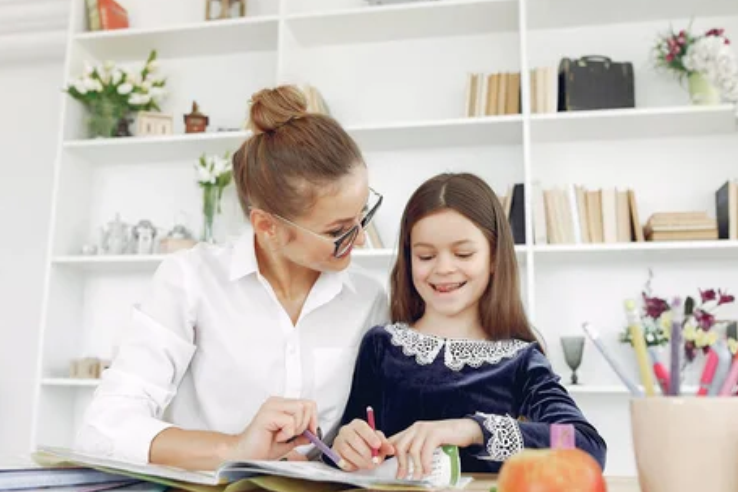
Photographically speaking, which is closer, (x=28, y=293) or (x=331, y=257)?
(x=331, y=257)

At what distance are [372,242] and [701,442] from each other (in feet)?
8.05

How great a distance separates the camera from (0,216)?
3.79 meters

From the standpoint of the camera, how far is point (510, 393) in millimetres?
1512

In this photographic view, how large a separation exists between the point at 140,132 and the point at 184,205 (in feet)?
1.28

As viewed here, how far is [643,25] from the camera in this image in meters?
3.21

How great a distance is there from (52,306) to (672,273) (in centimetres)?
265

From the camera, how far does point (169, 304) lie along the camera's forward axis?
1.52 metres

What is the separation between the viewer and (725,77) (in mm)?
2822

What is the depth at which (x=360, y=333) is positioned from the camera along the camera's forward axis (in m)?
1.67

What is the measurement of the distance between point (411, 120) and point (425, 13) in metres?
0.46

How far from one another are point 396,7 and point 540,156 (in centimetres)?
88

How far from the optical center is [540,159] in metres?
3.20

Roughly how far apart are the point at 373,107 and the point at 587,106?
0.96 m

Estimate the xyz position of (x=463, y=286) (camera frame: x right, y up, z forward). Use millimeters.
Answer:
(201, -87, 1562)

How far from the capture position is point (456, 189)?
5.32ft

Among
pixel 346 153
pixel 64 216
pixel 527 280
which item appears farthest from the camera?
pixel 64 216

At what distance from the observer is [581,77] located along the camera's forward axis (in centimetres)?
297

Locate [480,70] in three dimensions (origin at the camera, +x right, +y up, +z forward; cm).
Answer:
(50, 78, 331)

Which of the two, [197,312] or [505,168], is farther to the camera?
[505,168]

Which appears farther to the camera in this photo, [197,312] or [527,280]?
[527,280]

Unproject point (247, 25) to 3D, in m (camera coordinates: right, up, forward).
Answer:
(-0.54, 0.97, 3.26)

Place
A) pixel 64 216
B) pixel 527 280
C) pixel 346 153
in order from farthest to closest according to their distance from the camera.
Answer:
pixel 64 216, pixel 527 280, pixel 346 153
